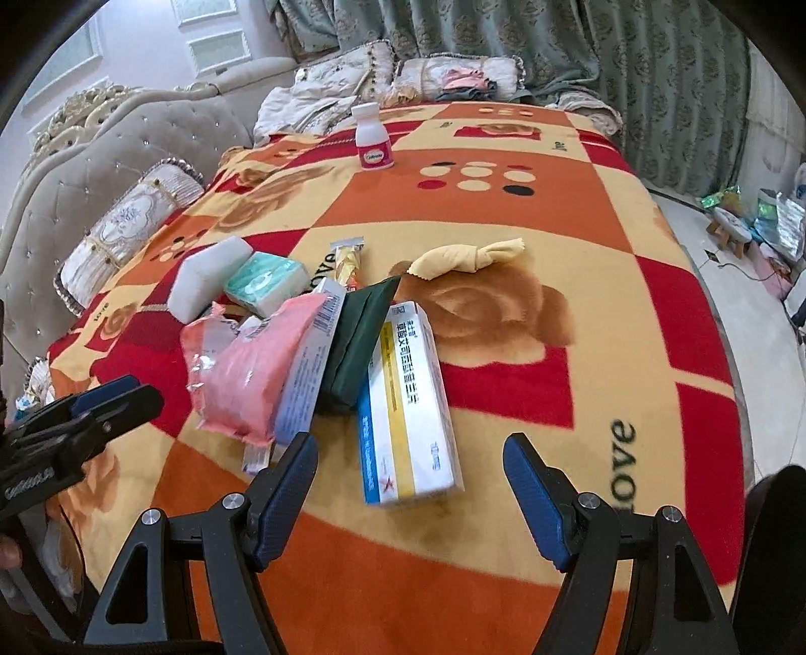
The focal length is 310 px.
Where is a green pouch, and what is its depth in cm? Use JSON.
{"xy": [365, 308], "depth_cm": 18.1}
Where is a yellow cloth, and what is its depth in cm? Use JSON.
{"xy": [463, 258], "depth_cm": 21.6}
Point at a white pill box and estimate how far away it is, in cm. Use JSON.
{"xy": [407, 444], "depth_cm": 13.8}
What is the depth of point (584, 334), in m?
0.181
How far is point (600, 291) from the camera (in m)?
0.199
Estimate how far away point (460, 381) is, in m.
0.179
